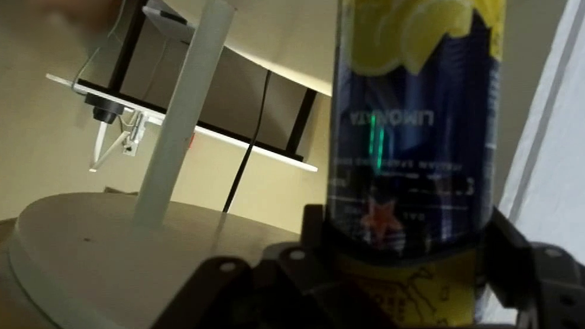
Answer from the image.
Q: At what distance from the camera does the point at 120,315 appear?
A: Looks like 23.6 cm.
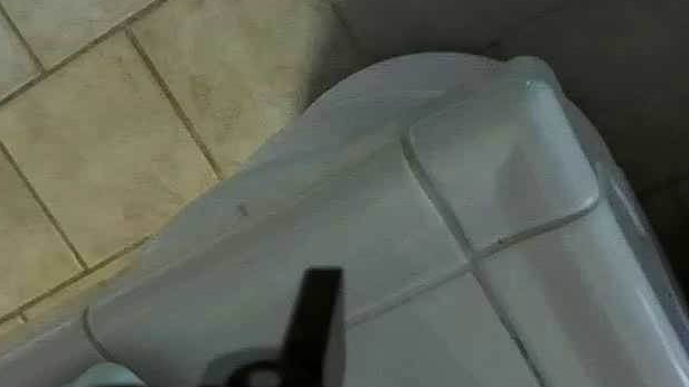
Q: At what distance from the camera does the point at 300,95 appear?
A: Looks like 116.5 cm.
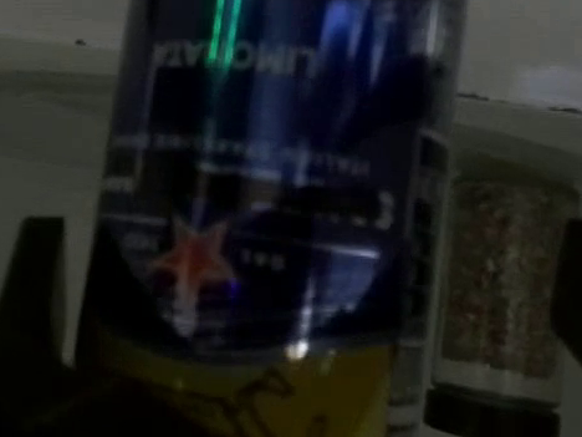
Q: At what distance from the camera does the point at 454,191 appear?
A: Looks like 32.9 cm.
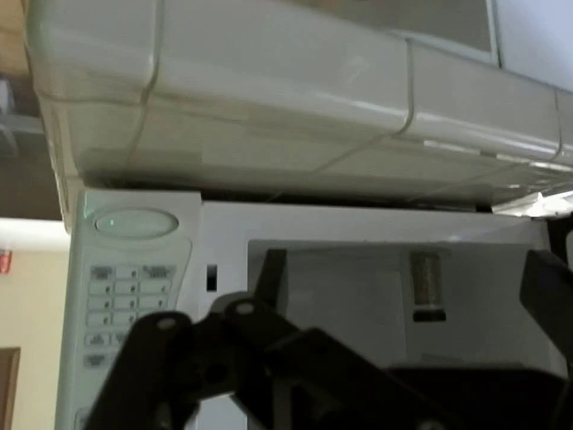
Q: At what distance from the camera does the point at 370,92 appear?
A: Looks like 26.8 cm.
